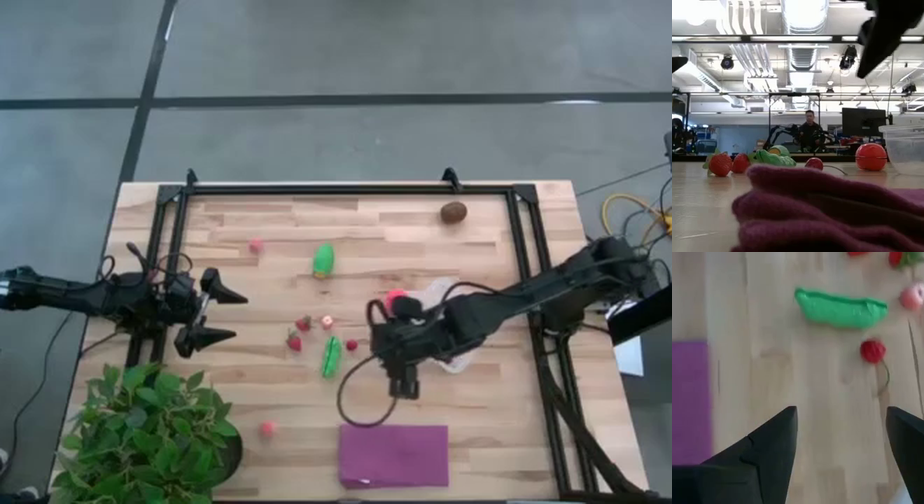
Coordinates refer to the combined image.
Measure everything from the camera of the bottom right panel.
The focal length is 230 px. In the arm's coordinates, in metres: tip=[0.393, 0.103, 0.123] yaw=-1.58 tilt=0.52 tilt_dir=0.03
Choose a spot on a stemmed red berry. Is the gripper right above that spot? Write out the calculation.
Stemmed red berry: at (873, 351)
Spot straight below the gripper: (840, 415)
Offset right in the picture ~ 0.033 m
Offset up in the picture ~ 0.064 m
Picture right, in the arm's axes = (cos(yaw), sin(yaw)) = (cos(-1.58), sin(-1.58)) = (-0.009, -1.000)
Picture up, in the arm's axes = (-sin(yaw), cos(yaw)) = (1.000, -0.009)
Move = offset right * picture right + offset up * picture up = 0.033 * (-0.009, -1.000) + 0.064 * (1.000, -0.009) = (0.064, -0.034) m
Goal = tip + move = (0.393, 0.103) + (0.064, -0.034) = (0.457, 0.069) m
Length of the move = sqrt(0.064**2 + (-0.034)**2) = 0.072 m
Lined up (within 0.02 m)? 0.072 >= 0.02, so no
